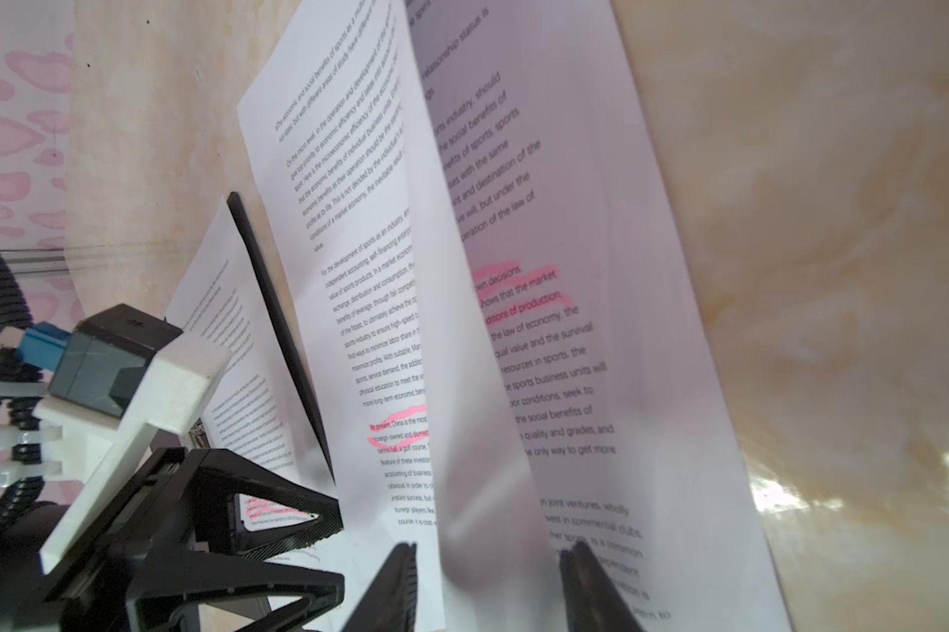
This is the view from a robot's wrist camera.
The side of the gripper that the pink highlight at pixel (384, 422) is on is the left.
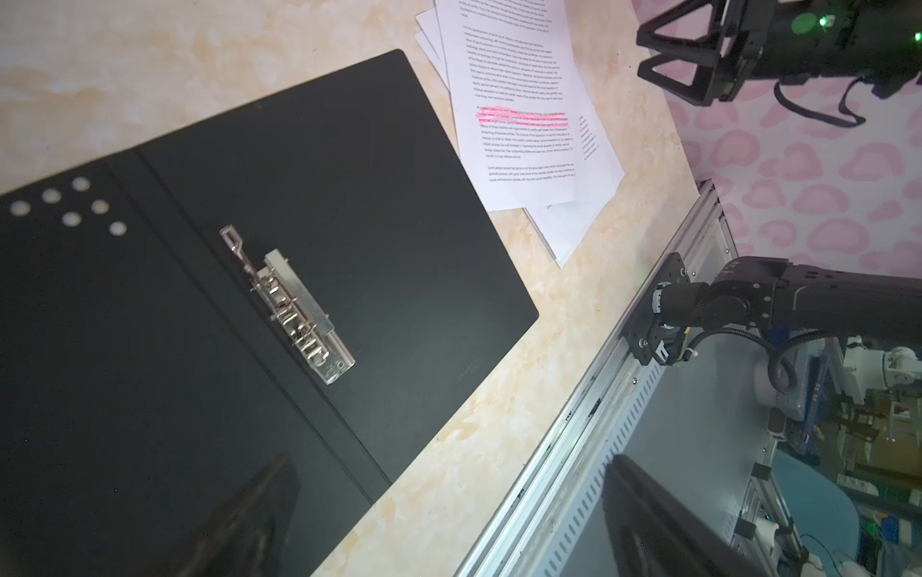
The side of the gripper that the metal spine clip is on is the left.
